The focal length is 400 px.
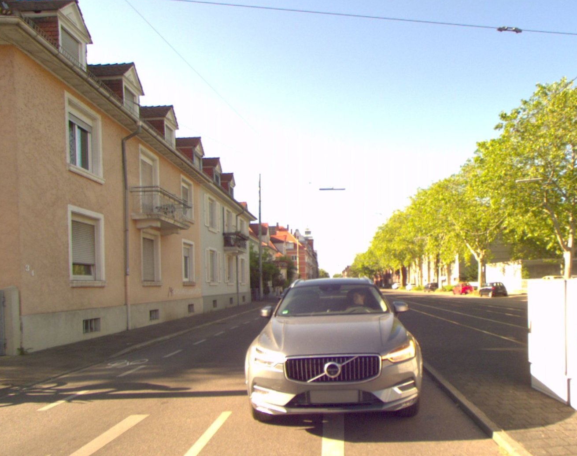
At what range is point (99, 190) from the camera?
13505 millimetres

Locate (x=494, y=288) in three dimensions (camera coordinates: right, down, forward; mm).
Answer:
(20337, 5916, 37134)

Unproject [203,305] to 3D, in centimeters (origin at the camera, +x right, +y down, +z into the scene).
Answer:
(-459, 437, 2238)

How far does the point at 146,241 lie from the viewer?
55.2ft

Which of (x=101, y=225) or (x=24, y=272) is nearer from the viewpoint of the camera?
(x=24, y=272)

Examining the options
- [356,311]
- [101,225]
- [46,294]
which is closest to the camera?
[356,311]

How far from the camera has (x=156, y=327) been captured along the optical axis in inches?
638

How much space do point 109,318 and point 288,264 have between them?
163 feet

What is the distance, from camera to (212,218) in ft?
84.5

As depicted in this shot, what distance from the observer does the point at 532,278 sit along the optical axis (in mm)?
40651

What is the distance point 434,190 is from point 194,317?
3603cm

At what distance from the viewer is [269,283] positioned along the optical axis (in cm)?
4380

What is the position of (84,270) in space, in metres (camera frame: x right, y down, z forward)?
(-6.27, 1.42, 13.18)

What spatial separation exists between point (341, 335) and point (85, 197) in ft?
35.4

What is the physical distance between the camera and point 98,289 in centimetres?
1281

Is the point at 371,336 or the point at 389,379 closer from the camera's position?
the point at 389,379

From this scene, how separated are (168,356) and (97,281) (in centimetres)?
438

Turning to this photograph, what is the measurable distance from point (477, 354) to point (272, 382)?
584 centimetres

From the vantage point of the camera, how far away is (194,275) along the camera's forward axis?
2144cm

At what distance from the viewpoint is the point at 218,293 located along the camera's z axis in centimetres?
2552

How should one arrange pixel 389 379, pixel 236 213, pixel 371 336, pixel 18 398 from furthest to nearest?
1. pixel 236 213
2. pixel 18 398
3. pixel 371 336
4. pixel 389 379

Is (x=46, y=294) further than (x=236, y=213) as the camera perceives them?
No

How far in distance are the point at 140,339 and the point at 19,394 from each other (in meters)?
5.78
